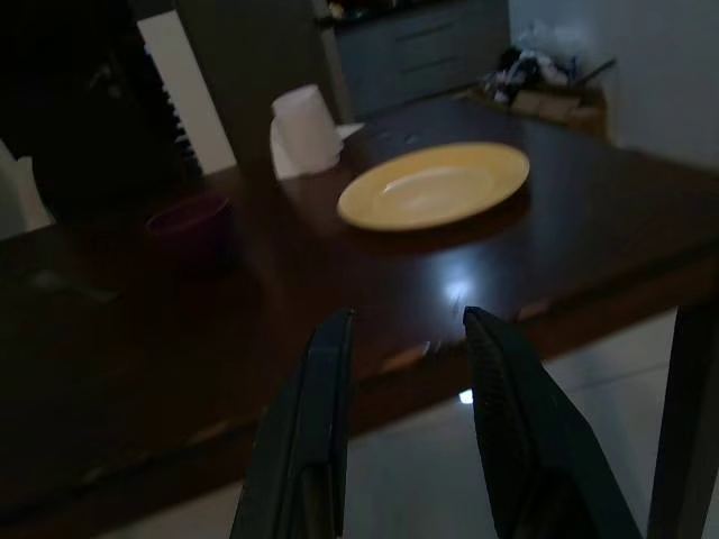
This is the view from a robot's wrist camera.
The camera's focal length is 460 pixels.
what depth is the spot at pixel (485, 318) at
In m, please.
Around 0.099 m.
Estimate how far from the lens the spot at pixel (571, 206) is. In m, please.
Around 0.377 m.
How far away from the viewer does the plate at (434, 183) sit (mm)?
Around 494 mm.
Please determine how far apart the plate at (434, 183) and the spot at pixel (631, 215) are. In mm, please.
Around 203 mm.
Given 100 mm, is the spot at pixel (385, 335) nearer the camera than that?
No.
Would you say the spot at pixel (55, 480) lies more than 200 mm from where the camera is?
Yes.
